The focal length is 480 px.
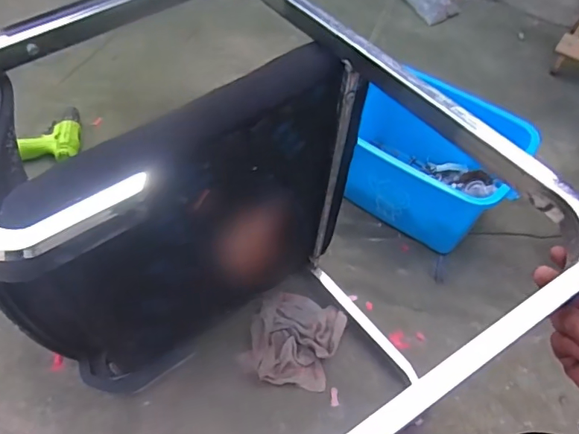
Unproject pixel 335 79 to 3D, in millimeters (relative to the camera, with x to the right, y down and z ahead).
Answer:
(56, -166, 613)

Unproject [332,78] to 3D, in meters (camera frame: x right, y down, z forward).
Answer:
(0.052, -0.167, 0.610)

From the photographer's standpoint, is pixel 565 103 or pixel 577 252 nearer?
pixel 577 252

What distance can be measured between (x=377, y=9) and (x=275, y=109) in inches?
44.04

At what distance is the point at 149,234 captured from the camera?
574mm

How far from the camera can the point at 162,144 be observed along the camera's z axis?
0.509 meters

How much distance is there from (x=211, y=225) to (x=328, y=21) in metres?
0.289

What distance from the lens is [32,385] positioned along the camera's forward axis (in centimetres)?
82.5

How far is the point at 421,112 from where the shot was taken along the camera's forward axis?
548 millimetres

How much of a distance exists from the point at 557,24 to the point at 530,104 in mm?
387

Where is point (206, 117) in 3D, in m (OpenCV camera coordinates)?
(-0.089, -0.103, 0.520)

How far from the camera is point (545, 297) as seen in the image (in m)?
0.387

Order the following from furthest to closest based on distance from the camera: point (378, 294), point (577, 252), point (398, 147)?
point (398, 147)
point (378, 294)
point (577, 252)

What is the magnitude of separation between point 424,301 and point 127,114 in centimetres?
88.4

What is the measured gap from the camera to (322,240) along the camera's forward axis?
89.2cm

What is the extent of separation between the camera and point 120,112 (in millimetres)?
1278

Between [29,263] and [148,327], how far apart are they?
0.307 meters

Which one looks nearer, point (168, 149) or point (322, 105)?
point (168, 149)

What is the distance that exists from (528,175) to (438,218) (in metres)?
0.539

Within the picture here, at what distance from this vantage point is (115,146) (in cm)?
50.0

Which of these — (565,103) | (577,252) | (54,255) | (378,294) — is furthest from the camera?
(565,103)

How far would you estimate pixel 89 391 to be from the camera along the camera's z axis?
0.823m
